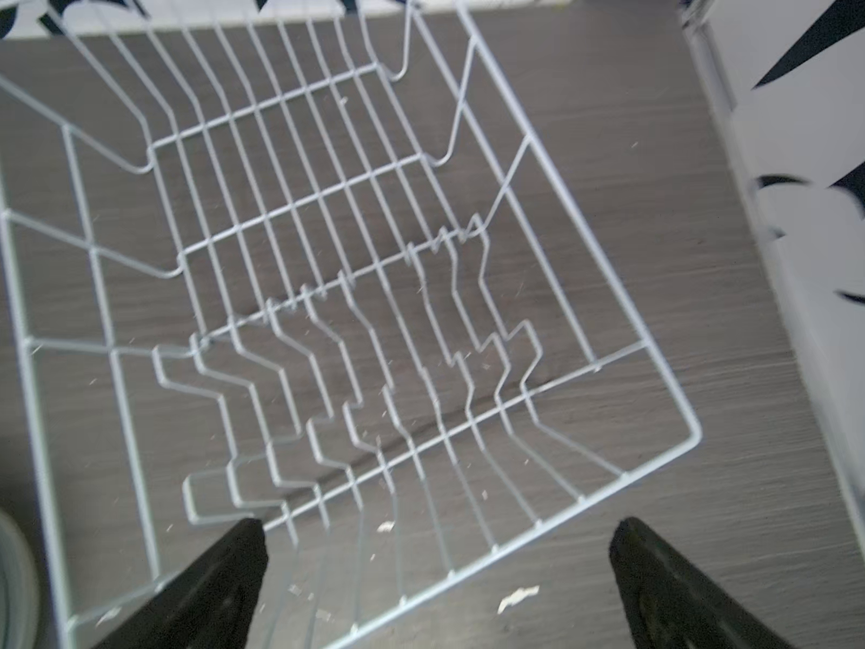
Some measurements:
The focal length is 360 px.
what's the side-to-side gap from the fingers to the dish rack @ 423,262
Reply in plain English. Measured sideways from the fingers, the position of the dish rack @ 423,262 is 0.9in to the left.
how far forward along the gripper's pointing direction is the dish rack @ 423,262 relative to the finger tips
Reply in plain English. The approach depth from the fingertips to the dish rack @ 423,262 is about 10.3in.
